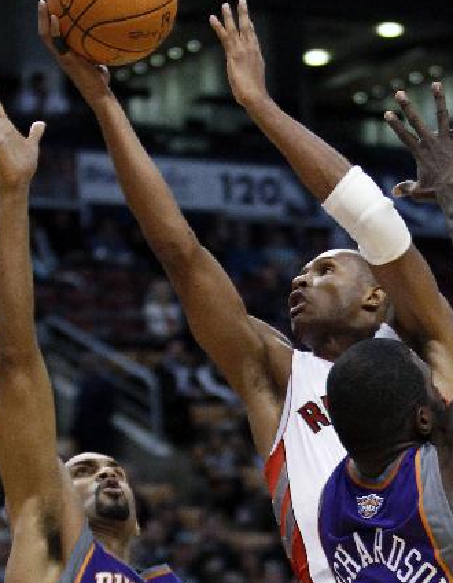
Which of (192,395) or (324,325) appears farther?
(192,395)

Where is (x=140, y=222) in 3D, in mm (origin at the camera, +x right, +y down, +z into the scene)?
(-234, -189, 4796)

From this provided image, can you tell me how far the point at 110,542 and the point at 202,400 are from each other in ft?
40.1

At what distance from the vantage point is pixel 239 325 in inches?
185

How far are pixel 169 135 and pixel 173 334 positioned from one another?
530 cm

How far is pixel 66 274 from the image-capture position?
1912cm

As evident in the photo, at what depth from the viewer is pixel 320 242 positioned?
852 inches

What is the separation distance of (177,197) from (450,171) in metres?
17.8

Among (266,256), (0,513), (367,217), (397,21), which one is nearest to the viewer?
(367,217)

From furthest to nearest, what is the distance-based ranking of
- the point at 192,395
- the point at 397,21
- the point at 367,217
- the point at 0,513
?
the point at 397,21 > the point at 192,395 > the point at 0,513 > the point at 367,217

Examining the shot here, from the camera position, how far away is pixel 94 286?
62.7ft

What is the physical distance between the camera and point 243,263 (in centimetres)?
2037

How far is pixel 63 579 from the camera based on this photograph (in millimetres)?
4161

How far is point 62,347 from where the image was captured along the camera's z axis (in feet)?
58.5

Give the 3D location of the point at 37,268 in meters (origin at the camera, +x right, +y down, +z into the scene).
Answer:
(-2.04, -0.24, 19.01)

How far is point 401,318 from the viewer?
4.52 meters

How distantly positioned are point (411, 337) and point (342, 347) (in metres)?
0.23

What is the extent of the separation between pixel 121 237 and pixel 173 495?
19.5 feet

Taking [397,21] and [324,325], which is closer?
[324,325]

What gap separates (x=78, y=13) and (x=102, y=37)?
0.10 metres

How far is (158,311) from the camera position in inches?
720

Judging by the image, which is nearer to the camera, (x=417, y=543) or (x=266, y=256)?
(x=417, y=543)

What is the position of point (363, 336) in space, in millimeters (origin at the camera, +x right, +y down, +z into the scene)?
(369, 120, 4723)
